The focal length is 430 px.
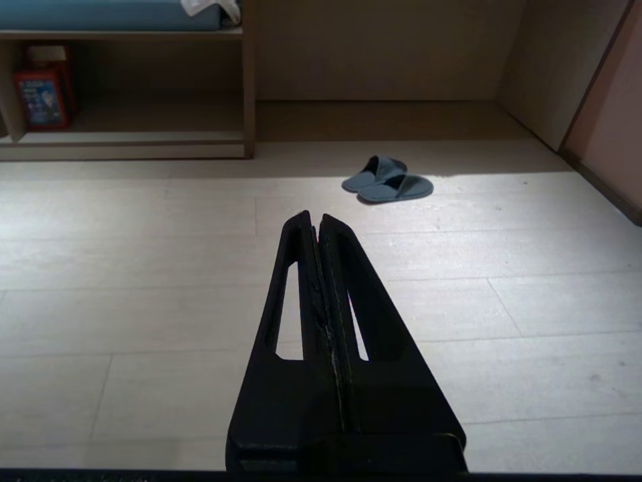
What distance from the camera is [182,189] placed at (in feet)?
4.503

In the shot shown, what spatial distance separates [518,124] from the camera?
194.3 centimetres

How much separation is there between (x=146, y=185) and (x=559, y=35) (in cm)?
161.0

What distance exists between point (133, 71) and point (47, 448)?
4.961ft

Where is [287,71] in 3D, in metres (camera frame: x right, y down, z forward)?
(-0.149, -0.743, 1.895)

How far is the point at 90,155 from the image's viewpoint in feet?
4.751

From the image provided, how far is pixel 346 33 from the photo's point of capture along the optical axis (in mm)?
1832

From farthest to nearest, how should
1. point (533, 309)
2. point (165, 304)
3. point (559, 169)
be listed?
point (559, 169)
point (533, 309)
point (165, 304)

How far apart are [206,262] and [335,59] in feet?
3.928

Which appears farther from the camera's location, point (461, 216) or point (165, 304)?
point (461, 216)

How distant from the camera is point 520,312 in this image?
1.088 meters

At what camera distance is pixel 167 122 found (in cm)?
157.6

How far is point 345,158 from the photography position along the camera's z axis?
1.621 m

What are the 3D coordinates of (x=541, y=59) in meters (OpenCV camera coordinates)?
(0.873, -0.724, 1.802)

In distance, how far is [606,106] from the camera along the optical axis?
1529 millimetres

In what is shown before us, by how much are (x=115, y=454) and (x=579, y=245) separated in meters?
1.302

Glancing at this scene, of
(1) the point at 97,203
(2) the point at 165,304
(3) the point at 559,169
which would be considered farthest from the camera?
(3) the point at 559,169

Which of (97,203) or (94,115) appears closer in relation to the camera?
(97,203)

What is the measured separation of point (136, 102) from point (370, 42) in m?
1.010

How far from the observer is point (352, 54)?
1.893m

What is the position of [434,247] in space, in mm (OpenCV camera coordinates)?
(317, 18, 1260)

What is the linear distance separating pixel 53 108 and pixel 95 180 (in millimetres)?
328

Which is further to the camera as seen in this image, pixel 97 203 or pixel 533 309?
pixel 97 203
